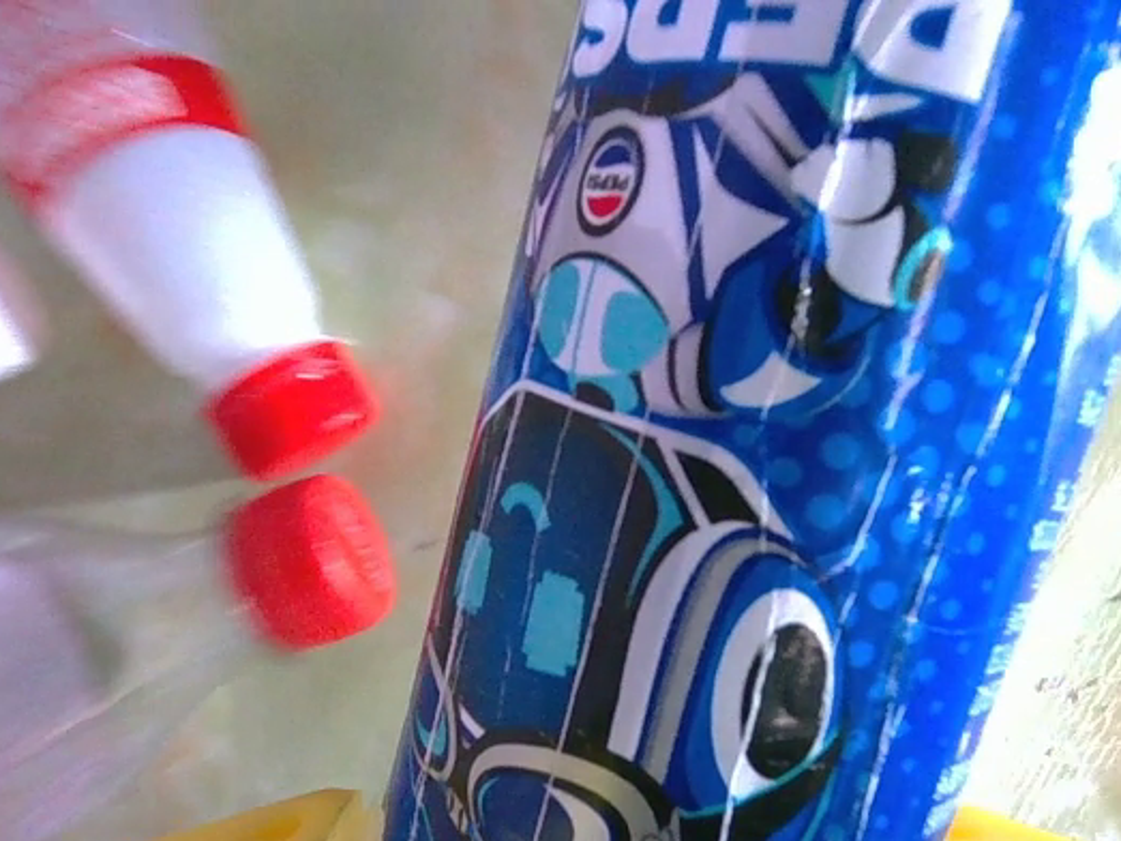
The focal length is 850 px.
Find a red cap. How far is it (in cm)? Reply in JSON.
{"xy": [309, 548], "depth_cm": 13.5}
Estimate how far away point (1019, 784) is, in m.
0.17
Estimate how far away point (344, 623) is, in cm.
13.9
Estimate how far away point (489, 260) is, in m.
0.18
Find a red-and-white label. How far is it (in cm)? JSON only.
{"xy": [82, 112], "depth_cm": 14.6}
